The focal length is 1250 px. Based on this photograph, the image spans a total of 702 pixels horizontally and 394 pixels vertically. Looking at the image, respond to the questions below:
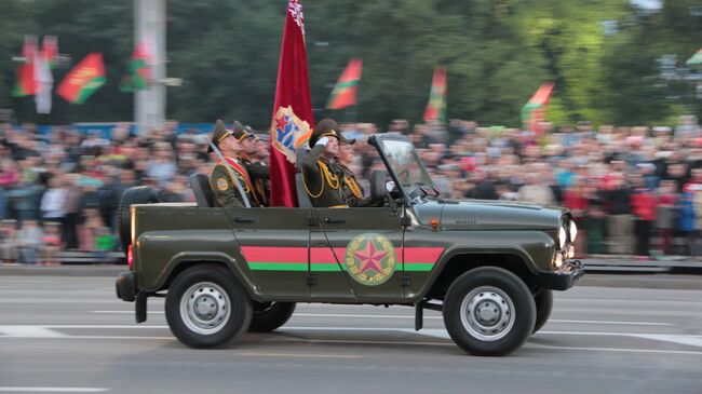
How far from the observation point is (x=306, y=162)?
1052 centimetres

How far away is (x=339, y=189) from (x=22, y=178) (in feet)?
36.7

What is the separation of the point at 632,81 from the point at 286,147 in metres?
30.6

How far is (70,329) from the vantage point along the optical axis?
1227 cm

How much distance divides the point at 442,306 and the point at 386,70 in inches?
1142

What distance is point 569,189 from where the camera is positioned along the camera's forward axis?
18359 mm

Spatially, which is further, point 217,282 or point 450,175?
point 450,175

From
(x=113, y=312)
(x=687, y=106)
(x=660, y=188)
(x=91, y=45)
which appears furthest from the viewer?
(x=91, y=45)

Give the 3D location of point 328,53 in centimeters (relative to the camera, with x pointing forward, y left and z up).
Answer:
(4084, 72, 470)

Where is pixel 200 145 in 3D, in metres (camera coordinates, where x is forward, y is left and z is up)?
(21.19, 2.56, 0.88)

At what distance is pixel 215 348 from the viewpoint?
1078 cm

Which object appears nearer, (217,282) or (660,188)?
(217,282)

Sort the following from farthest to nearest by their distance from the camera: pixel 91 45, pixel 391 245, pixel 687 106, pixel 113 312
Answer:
pixel 91 45, pixel 687 106, pixel 113 312, pixel 391 245

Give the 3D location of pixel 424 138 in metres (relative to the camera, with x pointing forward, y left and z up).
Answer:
(20.98, -1.24, 0.98)

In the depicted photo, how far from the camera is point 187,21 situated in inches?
1719

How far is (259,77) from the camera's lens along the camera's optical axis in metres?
41.7

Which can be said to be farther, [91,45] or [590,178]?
[91,45]

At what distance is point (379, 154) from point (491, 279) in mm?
1440

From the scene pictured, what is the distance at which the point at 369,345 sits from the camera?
436 inches

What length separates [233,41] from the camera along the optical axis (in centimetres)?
4228

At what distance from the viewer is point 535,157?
1909 centimetres

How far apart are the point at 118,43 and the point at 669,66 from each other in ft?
62.1

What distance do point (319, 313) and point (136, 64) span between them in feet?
36.0
